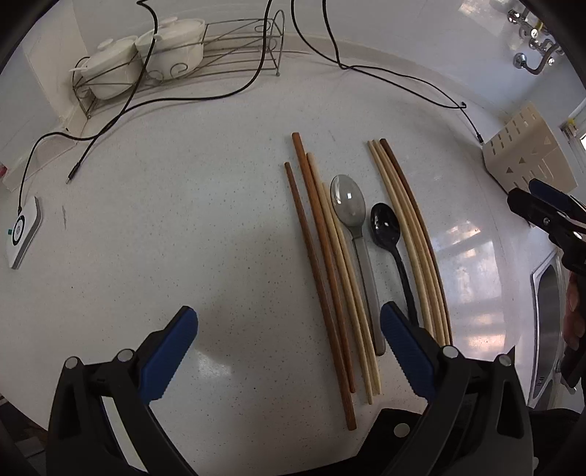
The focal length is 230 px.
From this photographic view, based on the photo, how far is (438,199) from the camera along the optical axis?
22.3 centimetres

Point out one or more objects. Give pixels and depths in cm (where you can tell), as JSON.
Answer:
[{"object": "sink", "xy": [546, 315]}, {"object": "grey spoon", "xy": [347, 204], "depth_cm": 18.9}, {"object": "black spoon", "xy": [386, 222], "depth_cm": 18.8}, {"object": "table", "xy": [182, 219], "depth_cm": 17.6}]

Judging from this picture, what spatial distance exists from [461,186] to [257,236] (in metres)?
0.281

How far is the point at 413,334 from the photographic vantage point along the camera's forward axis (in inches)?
2.95

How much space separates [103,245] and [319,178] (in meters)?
0.216

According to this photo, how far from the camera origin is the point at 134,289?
0.153m

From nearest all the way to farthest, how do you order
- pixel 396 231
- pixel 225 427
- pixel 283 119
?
pixel 225 427 → pixel 396 231 → pixel 283 119

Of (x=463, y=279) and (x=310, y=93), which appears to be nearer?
(x=463, y=279)

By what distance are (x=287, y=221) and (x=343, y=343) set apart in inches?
4.31

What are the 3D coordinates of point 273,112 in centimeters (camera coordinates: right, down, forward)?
(-1.9, -15.3, 22.6)

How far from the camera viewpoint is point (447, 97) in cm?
32.9

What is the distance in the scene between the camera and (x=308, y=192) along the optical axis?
0.197 metres

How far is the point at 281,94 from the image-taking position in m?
0.239

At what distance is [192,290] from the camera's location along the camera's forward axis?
0.528 ft

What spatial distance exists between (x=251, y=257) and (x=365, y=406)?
162 mm

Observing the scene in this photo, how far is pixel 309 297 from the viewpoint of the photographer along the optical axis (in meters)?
0.172

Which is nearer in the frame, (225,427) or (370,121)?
(225,427)

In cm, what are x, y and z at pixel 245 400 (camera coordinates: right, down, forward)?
(-3.4, 11.9, 14.1)
